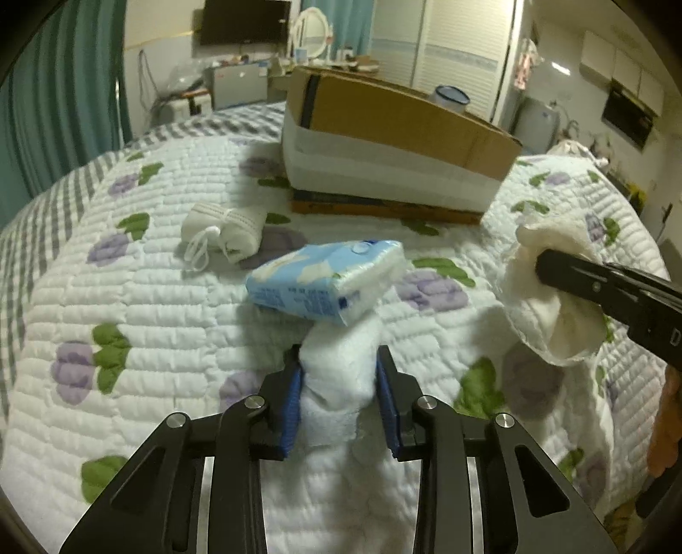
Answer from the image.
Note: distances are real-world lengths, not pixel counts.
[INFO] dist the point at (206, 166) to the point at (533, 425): 33.9 centimetres.
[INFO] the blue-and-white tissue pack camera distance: 10.0 centimetres.
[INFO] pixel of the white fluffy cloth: (337, 379)
